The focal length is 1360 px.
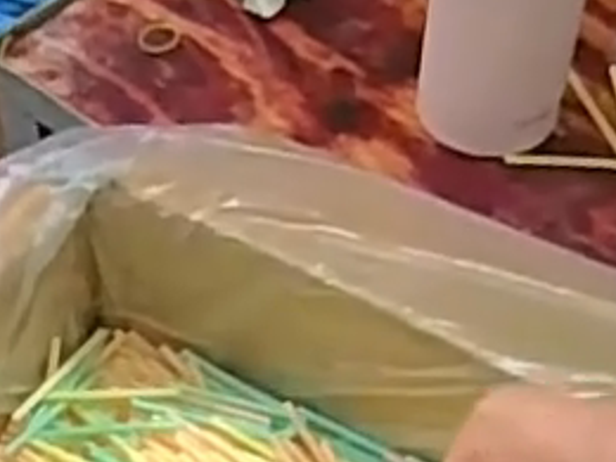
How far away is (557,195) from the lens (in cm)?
65.4

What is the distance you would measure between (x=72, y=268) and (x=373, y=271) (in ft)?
0.402

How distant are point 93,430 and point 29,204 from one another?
4.13 inches

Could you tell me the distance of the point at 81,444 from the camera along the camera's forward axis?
563mm

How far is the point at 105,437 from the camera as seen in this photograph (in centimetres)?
56.0

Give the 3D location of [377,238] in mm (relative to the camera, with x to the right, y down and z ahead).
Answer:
(27, 3, 546)

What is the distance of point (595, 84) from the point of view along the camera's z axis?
703mm

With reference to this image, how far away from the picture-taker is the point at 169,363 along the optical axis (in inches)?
23.06

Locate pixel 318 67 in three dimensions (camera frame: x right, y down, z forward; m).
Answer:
(0.005, -0.083, 0.707)

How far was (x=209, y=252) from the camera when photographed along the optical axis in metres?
0.532

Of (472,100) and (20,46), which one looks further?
(20,46)

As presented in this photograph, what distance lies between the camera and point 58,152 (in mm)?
526

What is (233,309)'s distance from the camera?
55.3 cm

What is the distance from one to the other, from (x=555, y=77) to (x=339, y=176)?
5.54 inches

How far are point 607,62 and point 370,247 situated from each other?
0.230 metres

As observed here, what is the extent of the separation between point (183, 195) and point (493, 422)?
28.2 cm

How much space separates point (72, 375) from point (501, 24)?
0.241m

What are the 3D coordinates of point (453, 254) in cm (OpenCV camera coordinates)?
(5.8, 1.0, 55.5)

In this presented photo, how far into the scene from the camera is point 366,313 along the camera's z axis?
0.513m
